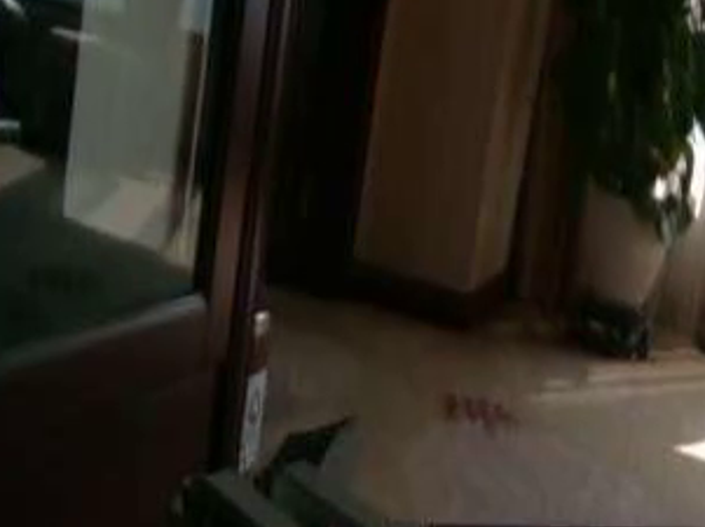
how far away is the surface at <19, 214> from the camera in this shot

about 75.7 cm

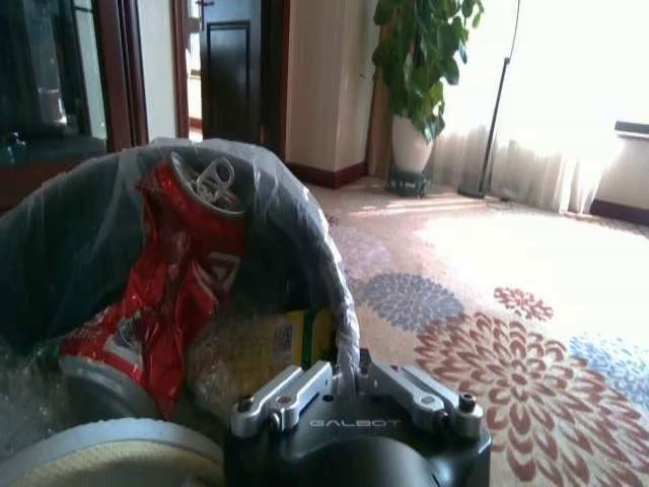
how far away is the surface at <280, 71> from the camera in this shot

about 237.5 cm

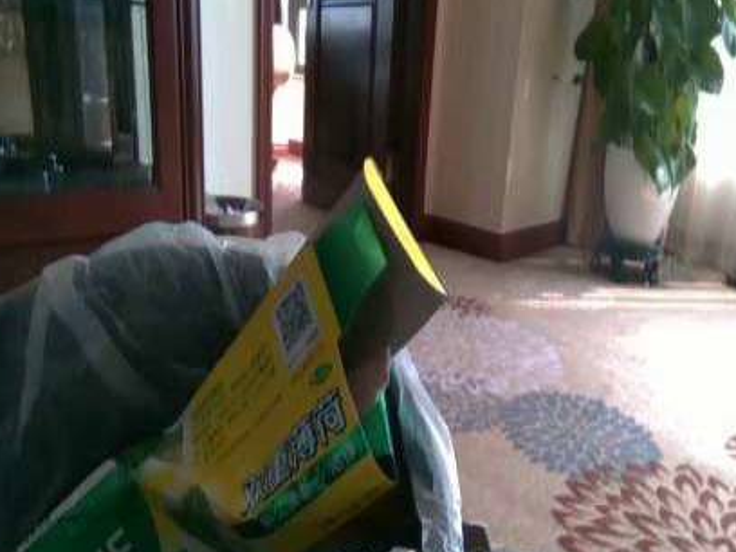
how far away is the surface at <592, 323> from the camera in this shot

about 195.8 cm

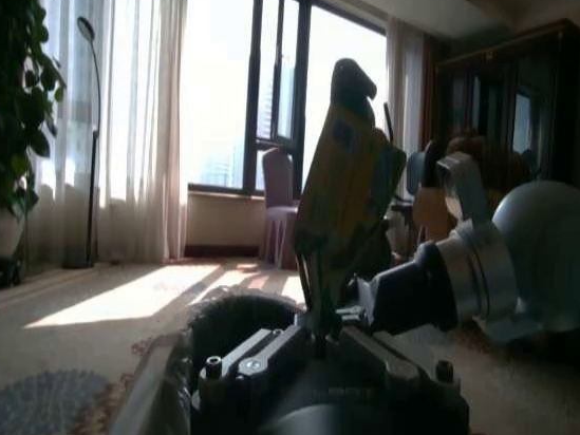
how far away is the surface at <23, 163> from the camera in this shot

about 205.5 cm

